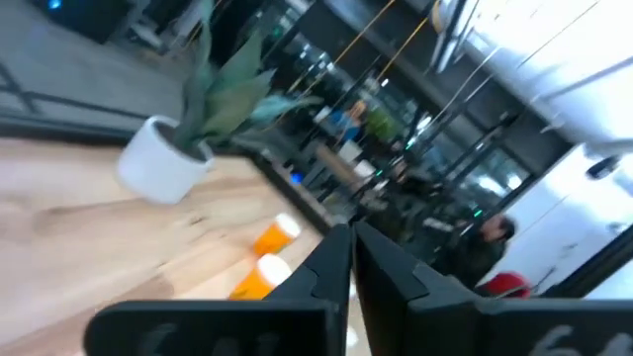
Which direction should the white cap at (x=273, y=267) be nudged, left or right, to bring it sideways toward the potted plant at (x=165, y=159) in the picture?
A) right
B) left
B
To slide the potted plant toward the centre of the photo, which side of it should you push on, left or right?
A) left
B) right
A
